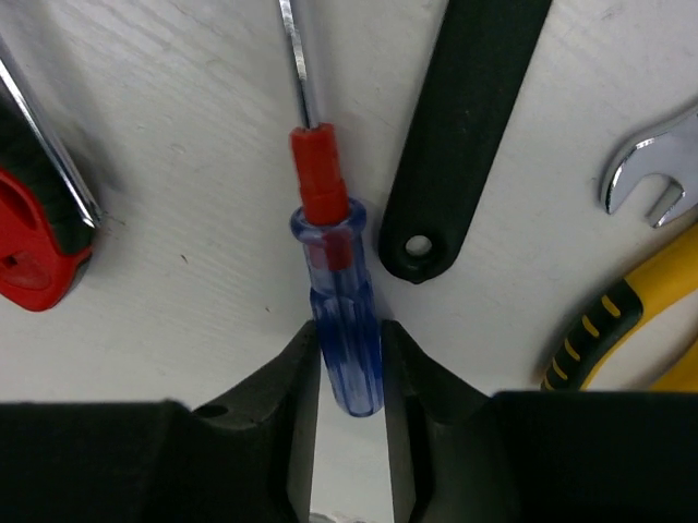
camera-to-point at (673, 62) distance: 10.2 centimetres
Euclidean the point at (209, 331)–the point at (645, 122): 14.6 centimetres
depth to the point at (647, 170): 11.4 centimetres
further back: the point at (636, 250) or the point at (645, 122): The point at (636, 250)
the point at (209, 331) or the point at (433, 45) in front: The point at (433, 45)
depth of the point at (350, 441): 18.8 centimetres
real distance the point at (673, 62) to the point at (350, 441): 17.2 centimetres
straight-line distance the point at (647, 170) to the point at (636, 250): 2.8 centimetres
